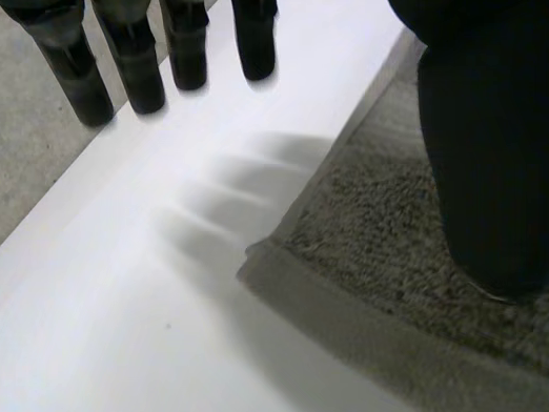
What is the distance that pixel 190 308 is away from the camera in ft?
0.64

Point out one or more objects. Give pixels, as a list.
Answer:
- towel (380, 235)

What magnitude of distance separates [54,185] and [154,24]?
23.8 cm

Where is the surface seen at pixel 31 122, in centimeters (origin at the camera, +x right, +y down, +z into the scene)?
(-28.2, -9.7, 47.1)

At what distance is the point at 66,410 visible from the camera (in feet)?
0.67

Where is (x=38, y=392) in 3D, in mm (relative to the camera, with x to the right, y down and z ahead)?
(-137, 109, 232)

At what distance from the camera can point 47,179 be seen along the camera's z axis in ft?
1.62

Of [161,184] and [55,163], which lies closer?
[161,184]

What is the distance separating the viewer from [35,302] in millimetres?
323

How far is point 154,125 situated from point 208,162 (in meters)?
0.15

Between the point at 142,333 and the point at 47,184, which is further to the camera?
the point at 47,184

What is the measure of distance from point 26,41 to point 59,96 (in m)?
0.06

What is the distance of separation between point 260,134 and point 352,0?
0.464ft

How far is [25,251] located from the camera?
0.41 metres

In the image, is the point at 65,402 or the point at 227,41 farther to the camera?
the point at 227,41

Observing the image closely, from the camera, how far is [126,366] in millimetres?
196

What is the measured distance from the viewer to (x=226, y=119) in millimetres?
323

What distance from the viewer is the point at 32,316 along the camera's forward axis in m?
0.31
